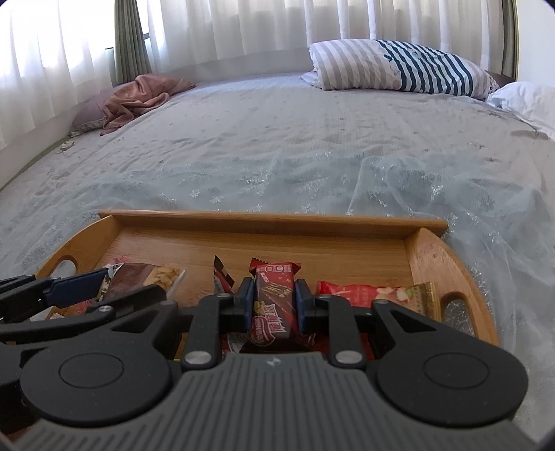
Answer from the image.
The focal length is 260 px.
**Question:** In this picture, how far from the camera is the spot at pixel 400,230? (in inches) Number only.
**Answer:** 8.0

**Question:** whats closer to the camera the spot at pixel 313,143 or the spot at pixel 443,170
**Answer:** spot at pixel 443,170

**Question:** Could you tell me how far apart the spot at pixel 443,170 and the spot at pixel 144,200 really are? (in inches) Number only.
**Answer:** 16.5

**Question:** Depth check: which is nearer the camera, the spot at pixel 367,228 or the spot at pixel 158,65?
**Answer:** spot at pixel 367,228

**Question:** From this vantage point, how far off is the spot at pixel 144,200? (in inches) Number only.
**Answer:** 11.9

**Question:** Looking at this photo, what's the depth of the spot at pixel 164,334? (in inches) Number only.
**Answer:** 2.7

**Question:** need distance the spot at pixel 158,65 to the spot at pixel 164,334
(in inches) Number only.
**Answer:** 66.8

